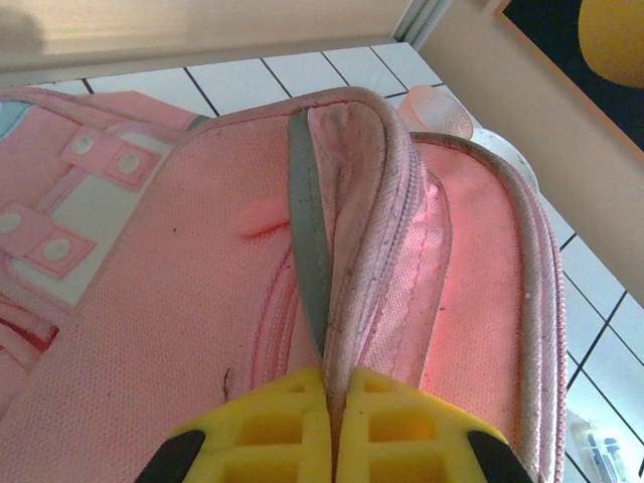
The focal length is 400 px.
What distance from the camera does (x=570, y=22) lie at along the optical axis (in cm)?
53.3

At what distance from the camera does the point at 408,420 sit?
0.071m

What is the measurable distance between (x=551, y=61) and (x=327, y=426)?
0.663 meters

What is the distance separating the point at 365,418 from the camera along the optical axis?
0.223 feet

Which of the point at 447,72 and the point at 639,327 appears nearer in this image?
the point at 639,327

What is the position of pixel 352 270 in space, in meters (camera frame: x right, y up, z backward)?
(0.007, -0.006, -0.091)

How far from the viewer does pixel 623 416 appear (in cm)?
42.1

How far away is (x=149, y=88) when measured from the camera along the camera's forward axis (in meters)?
0.384

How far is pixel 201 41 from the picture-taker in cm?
44.8

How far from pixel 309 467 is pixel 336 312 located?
3.6 cm

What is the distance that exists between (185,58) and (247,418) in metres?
0.446

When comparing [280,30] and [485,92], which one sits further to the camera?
[485,92]

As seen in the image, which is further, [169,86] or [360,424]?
[169,86]

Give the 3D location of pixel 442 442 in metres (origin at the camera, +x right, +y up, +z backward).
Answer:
(0.019, -0.031, -0.061)

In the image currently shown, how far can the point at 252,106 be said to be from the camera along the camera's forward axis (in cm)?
43.0

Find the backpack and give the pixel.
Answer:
[201,262]

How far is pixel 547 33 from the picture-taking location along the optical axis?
0.554m

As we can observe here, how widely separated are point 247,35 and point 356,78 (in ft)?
0.499
